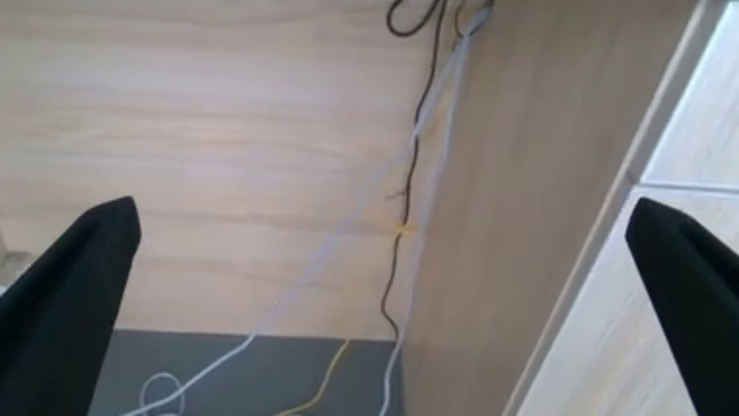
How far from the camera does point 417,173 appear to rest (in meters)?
1.024

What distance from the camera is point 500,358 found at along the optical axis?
68.4 centimetres

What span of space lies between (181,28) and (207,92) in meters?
0.098

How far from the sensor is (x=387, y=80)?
0.935m

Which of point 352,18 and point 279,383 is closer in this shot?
point 352,18

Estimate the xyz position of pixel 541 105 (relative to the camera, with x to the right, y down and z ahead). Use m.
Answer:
(0.158, -0.092, 0.618)

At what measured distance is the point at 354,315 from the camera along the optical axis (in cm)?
126.1

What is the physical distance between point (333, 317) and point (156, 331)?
34.5 centimetres

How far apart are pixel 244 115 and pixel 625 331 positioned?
618mm

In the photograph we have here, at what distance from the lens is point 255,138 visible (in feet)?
3.242

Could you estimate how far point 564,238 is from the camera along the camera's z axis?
543mm

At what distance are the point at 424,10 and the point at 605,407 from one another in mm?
540

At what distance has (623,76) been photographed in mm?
466

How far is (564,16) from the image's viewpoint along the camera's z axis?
584 mm

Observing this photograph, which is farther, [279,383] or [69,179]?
[279,383]

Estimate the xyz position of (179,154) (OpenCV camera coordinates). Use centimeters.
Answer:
(-29.1, -8.0, 99.7)

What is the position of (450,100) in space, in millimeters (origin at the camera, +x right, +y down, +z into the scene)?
(113, -150, 940)

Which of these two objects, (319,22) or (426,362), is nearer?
(319,22)

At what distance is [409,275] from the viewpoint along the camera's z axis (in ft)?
3.847

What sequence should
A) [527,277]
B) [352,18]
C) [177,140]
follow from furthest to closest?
[177,140] → [352,18] → [527,277]

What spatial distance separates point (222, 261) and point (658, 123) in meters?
0.864

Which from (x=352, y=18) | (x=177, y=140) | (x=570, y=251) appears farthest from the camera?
(x=177, y=140)

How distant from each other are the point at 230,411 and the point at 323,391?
17.2 cm
